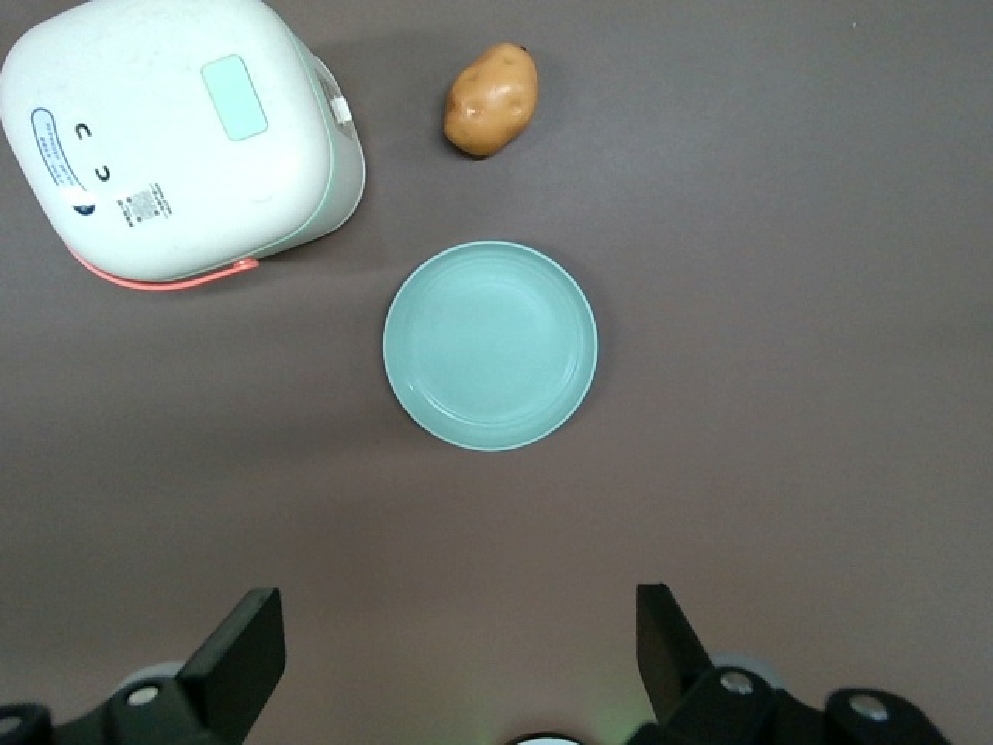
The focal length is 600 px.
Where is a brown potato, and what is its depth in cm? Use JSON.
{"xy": [492, 101], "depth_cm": 47.2}
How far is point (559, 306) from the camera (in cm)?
55.8
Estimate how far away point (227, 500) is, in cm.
61.2
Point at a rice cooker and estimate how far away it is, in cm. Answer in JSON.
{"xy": [179, 134], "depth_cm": 35.4}
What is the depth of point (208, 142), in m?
0.356
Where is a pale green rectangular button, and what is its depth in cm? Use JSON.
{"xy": [238, 95], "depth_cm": 35.0}
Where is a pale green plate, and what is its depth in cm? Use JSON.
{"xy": [492, 343], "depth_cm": 56.8}
